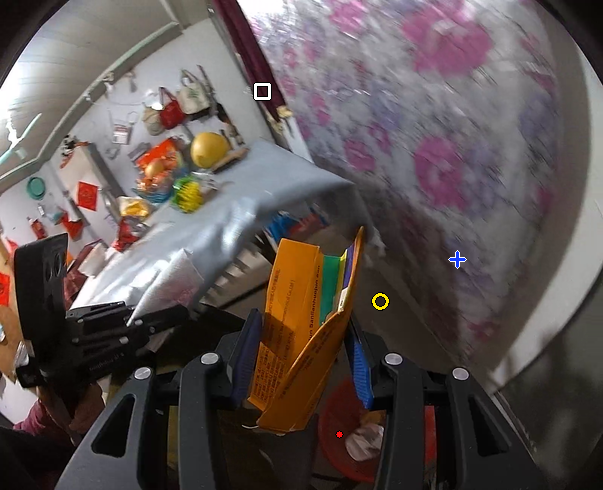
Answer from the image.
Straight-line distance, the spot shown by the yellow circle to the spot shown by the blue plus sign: 0.665 m.
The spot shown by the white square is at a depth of 1.023 m.
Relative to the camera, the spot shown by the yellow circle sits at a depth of 0.894 m.
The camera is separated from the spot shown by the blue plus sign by 0.262 m.
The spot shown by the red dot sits 0.325 m from the camera.
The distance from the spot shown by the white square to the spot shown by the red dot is 1.437 m.
